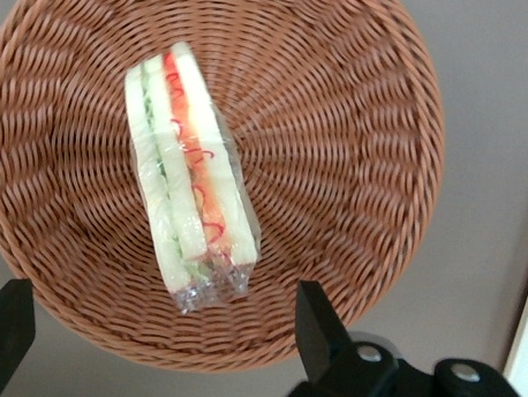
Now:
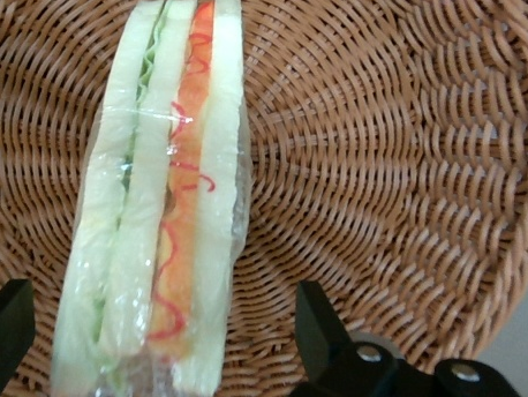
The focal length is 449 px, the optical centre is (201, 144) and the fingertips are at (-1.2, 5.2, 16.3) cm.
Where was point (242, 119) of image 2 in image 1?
[216, 111]
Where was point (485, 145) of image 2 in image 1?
[395, 121]
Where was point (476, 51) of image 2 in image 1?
[378, 60]
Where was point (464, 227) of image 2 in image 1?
[391, 178]
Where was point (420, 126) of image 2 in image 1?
[355, 114]
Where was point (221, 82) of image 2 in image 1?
[194, 95]
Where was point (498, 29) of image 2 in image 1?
[388, 44]
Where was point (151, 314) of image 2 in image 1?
[204, 232]
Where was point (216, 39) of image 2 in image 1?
[181, 73]
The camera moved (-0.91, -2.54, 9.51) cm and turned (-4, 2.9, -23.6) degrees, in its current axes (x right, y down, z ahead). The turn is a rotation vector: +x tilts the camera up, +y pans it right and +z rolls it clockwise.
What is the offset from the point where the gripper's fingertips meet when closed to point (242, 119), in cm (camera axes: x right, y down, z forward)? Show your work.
Match in image 1: (216, 111)
Lens distortion: small
Without the rotation = (216, 111) rotated by (4, -2.9, 23.6) degrees = (212, 84)
Disparity in y = 84 - 119 = -35 px
Pixels from centre = 84 - 144 = -60 px
Depth = (focal length * move down - pixels from centre * move ahead) / disparity = (449 * (-2.54) - (-60) * 9.51) / (-35) = (-1140.46 - (-570.6)) / (-35) = -569.86 / (-35) = 16.3 cm
Right of the camera = (x - centre x) * depth / focal length = (242 - 201) * 16.3 / 449 = 1.5 cm
Down from the camera = (y - centre y) * depth / focal length = (119 - 144) * 16.3 / 449 = -0.9 cm
Offset = (right, down, depth) - fingertips = (1.5, -0.9, 16.3) - (-1.2, 5.2, 16.3) = (2.7, -6.1, 0.0) cm
Between the fingers? no
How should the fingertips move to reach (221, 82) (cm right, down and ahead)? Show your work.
Match in image 1: (194, 95)
Lens distortion: small, but the point shifts too little to triangulate reliably
Depth ≈ 16.3 cm
Right of the camera = (x - centre x) * depth / focal length = (221 - 201) * 16.3 / 449 = 0.7 cm
Down from the camera = (y - centre y) * depth / focal length = (82 - 144) * 16.3 / 449 = -2.3 cm
Offset = (right, down, depth) - fingertips = (0.7, -2.3, 16.3) - (-1.2, 5.2, 16.3) = (1.9, -7.5, 0.0) cm
Between the fingers? no
